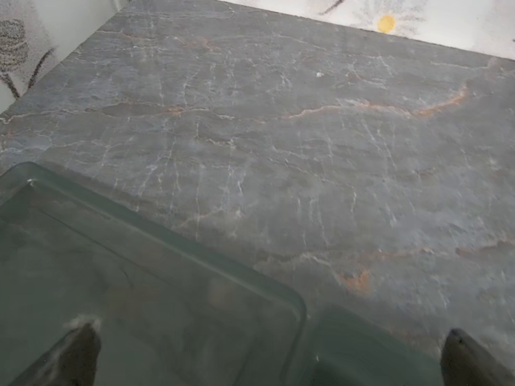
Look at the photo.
is the gripper right of the lid at (49, 260)
Write 1 for yes and 0 for no.

1

How far is it, along the gripper's heading, from the fingertips to the lid at (49, 260)? Reply in plain English.

8.8 cm more.

